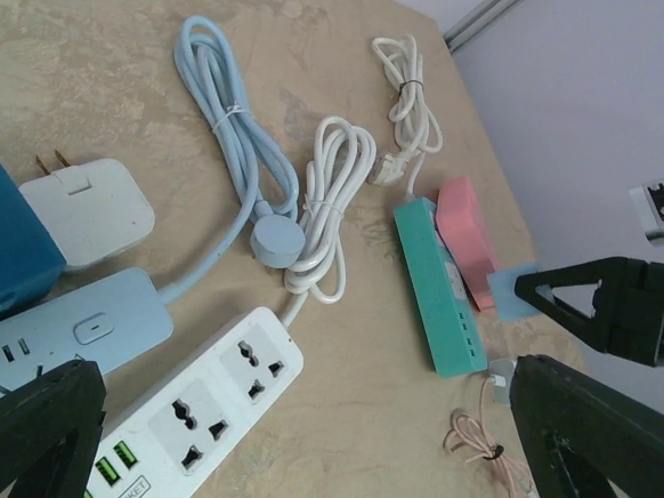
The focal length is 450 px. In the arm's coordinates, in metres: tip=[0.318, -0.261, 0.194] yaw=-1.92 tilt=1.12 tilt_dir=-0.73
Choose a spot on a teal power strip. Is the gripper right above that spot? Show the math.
Teal power strip: at (450, 323)
Going straight down, the gripper lands at: (107, 439)
Offset right in the image ≈ 0.255 m
Offset up in the image ≈ 0.100 m
Image right, in the arm's axes = (cos(yaw), sin(yaw)) = (cos(-1.92), sin(-1.92)) = (-0.342, -0.940)
Image up, in the arm's axes = (-sin(yaw), cos(yaw)) = (0.940, -0.342)
Move = offset right × image right + offset up × image up = 0.255 × (-0.342, -0.940) + 0.100 × (0.940, -0.342) = (0.007, -0.274) m
New position = tip + move = (0.318, -0.261) + (0.007, -0.274) = (0.325, -0.535) m
Distance to move = √(0.007² + (-0.274)²) = 0.274 m
Lined up (within 0.02 m)? 0.274 ≥ 0.02, so no
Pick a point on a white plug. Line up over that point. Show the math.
White plug: at (91, 207)
Going straight down, the gripper lands at: (107, 439)
Offset right in the image ≈ -0.031 m
Offset up in the image ≈ 0.118 m
Image right, in the arm's axes = (cos(yaw), sin(yaw)) = (cos(-1.92), sin(-1.92)) = (-0.342, -0.940)
Image up, in the arm's axes = (-sin(yaw), cos(yaw)) = (0.940, -0.342)
Move = offset right × image right + offset up × image up = -0.031 × (-0.342, -0.940) + 0.118 × (0.940, -0.342) = (0.122, -0.011) m
New position = tip + move = (0.318, -0.261) + (0.122, -0.011) = (0.440, -0.272) m
Distance to move = √(0.122² + (-0.011)²) = 0.122 m
Already lined up (within 0.02 m)? 0.122 ≥ 0.02, so no
